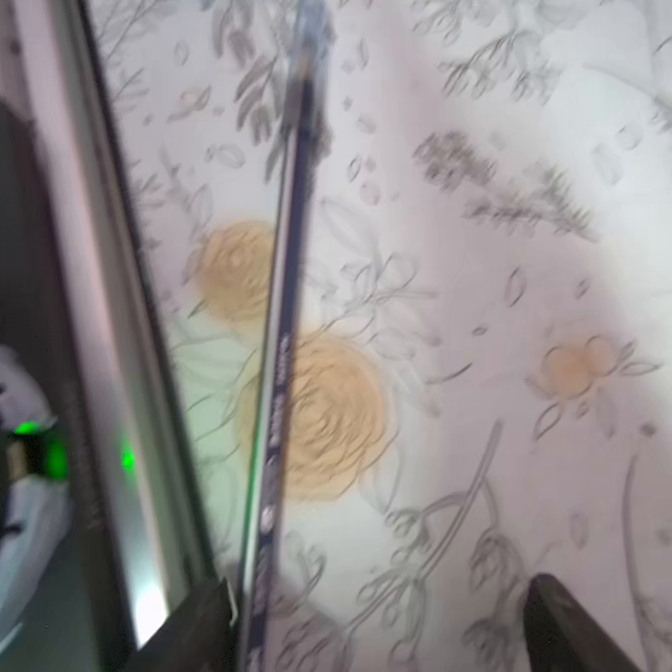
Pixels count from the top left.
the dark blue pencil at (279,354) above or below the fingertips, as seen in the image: Above.
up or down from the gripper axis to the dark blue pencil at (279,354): Up.
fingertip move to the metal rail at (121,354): Left 6.6 cm, then up 3.8 cm, then forward 3.9 cm.
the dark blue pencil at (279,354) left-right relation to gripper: Left.
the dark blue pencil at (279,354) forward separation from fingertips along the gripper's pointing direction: 3.7 cm.
